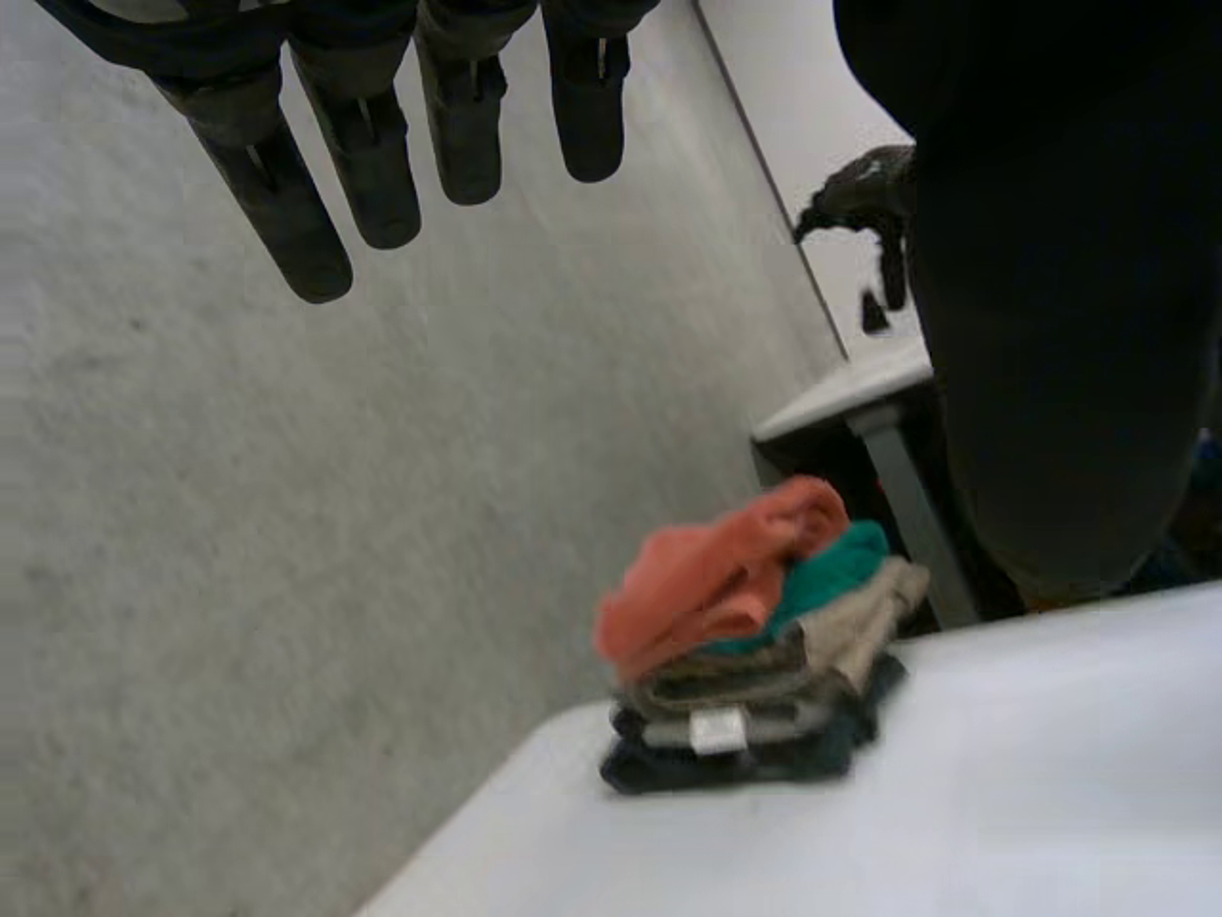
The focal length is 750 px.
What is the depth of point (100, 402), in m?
0.664
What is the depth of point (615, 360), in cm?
141.3
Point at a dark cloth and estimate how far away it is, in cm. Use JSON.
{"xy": [634, 768], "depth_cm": 65.3}
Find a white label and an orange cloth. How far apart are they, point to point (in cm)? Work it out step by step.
White label: pixel (718, 730), depth ≈ 59.8 cm
Orange cloth: pixel (701, 583), depth ≈ 61.6 cm
Gap in the image plane ≈ 11.6 cm
Depth gap = 61.6 − 59.8 = 1.8 cm
Total distance = √(gap in the image plane² + depth gap²) = √(11.6² + 1.8²) = 11.7 cm
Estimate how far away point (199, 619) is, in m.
0.674
